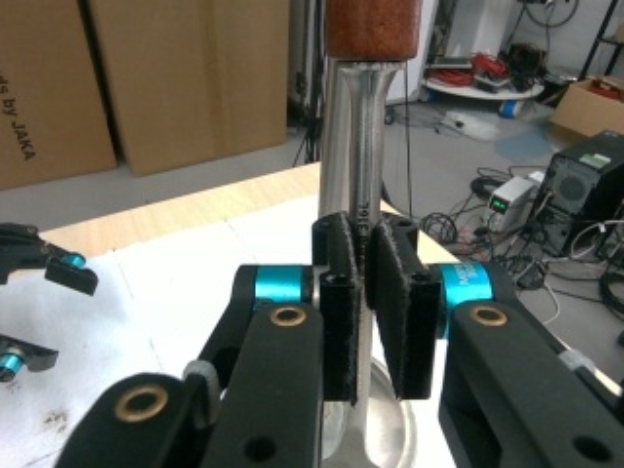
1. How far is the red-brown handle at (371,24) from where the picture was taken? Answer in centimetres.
Approximately 9.4 centimetres
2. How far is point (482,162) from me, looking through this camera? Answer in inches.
Approximately 85.8 inches
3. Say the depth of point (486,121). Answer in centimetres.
Approximately 260.4 centimetres
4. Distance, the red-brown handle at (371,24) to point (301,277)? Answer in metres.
Approximately 0.058 metres
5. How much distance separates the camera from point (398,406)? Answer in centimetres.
Approximately 32.4 centimetres
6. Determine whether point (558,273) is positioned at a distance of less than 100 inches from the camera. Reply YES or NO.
YES
